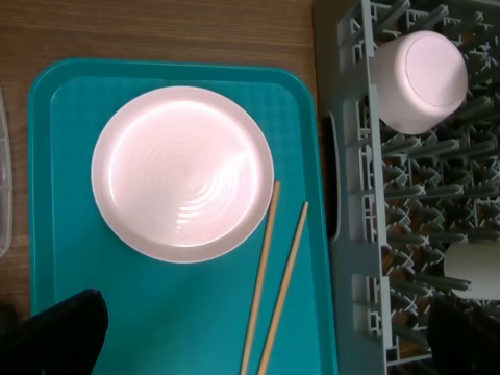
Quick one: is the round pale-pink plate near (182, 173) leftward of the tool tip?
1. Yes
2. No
1.

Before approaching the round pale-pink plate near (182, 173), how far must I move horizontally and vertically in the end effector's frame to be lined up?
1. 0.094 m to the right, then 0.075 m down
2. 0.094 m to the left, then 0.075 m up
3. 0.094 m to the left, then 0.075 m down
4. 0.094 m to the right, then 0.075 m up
3.

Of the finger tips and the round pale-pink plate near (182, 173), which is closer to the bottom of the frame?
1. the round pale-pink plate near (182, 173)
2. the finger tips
2.

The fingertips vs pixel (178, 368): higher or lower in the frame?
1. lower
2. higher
2.

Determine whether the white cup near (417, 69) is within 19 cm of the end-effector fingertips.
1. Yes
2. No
2.

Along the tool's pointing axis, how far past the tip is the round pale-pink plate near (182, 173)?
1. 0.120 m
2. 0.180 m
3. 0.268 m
3.

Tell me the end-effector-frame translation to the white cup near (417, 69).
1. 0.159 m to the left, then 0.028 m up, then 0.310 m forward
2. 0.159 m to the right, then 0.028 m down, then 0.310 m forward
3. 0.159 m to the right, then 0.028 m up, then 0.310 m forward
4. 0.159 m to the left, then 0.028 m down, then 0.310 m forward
3.

